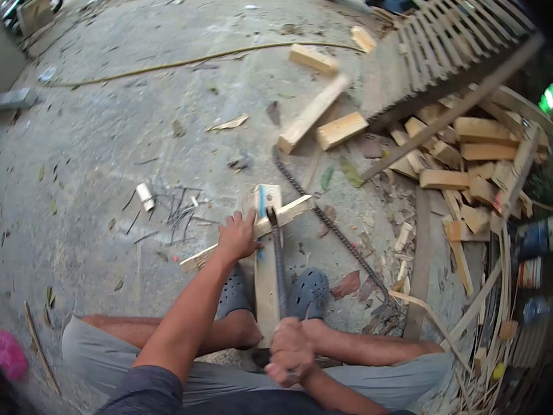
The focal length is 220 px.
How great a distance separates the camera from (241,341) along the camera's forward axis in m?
0.490

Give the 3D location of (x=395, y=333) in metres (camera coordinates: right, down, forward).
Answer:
(0.518, 0.517, 0.722)

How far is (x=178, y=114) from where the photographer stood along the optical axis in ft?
2.363

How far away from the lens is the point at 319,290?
24.57 inches

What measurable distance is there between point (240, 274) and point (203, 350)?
0.823 ft

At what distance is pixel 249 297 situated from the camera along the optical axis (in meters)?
0.616

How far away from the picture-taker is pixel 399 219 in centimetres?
84.7

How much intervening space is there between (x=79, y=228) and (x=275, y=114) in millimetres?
842

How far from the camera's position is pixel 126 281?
21.99 inches

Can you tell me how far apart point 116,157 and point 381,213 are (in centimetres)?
102.8

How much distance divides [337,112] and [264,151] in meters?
0.390

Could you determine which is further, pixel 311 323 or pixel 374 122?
pixel 374 122

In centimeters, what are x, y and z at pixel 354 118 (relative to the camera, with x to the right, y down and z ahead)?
(32.7, -35.8, 81.4)

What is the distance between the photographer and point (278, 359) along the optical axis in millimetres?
273

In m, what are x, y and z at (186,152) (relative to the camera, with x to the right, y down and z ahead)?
(-0.307, -0.192, 0.700)

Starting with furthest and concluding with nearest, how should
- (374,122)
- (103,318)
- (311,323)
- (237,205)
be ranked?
(374,122)
(237,205)
(311,323)
(103,318)

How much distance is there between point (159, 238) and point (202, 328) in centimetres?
39.2

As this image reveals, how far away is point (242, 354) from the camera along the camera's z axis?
0.602 m

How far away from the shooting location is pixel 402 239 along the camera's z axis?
80.0 cm

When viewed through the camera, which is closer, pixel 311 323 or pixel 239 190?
pixel 311 323

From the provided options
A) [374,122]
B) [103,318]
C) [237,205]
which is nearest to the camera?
[103,318]

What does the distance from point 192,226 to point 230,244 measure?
8.78 inches
